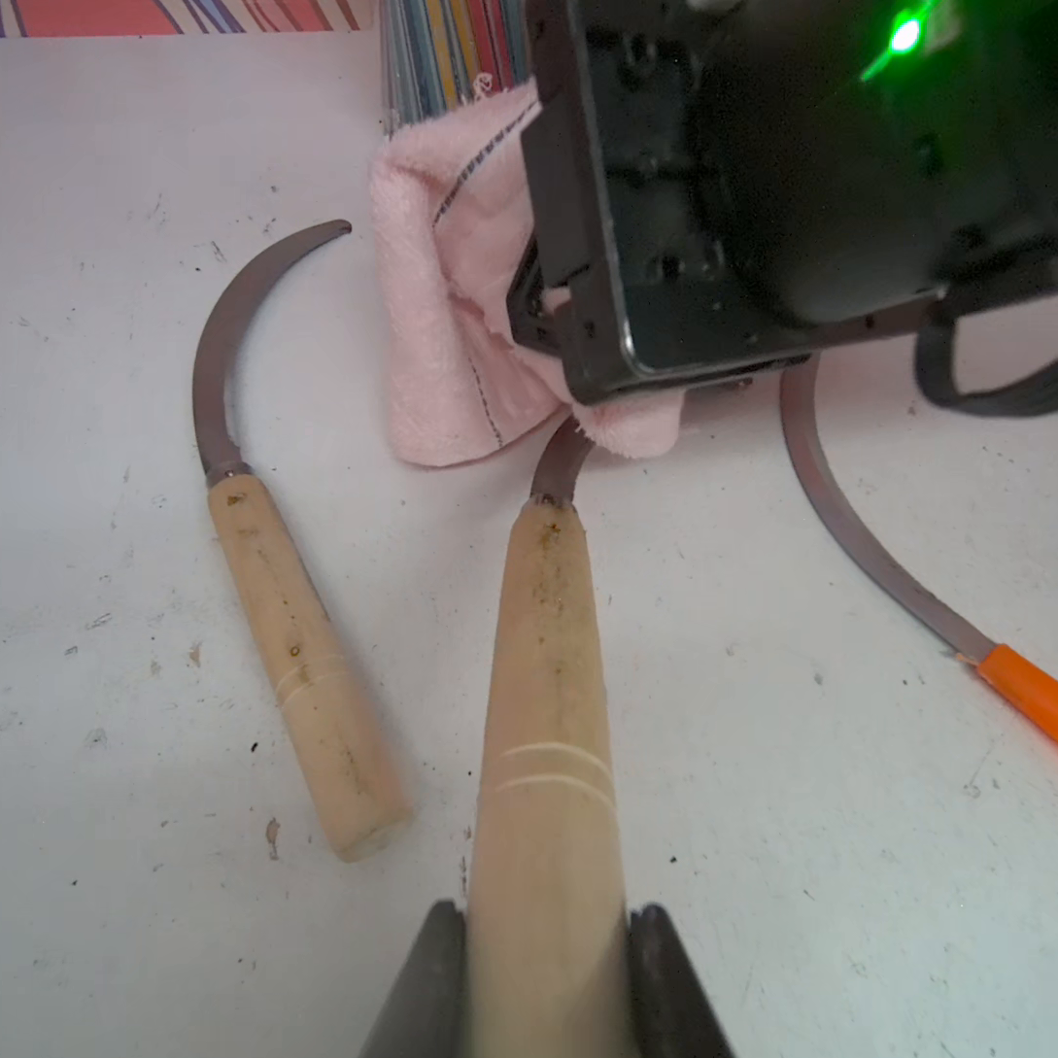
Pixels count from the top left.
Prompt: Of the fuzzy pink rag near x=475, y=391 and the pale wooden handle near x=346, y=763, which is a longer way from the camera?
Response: The fuzzy pink rag.

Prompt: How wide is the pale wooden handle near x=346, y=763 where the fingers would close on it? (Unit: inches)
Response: 0.9in.

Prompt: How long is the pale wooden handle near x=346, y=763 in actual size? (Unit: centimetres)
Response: 12.8cm.

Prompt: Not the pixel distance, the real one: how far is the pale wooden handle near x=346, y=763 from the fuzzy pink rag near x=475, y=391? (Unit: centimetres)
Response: 12.6cm.

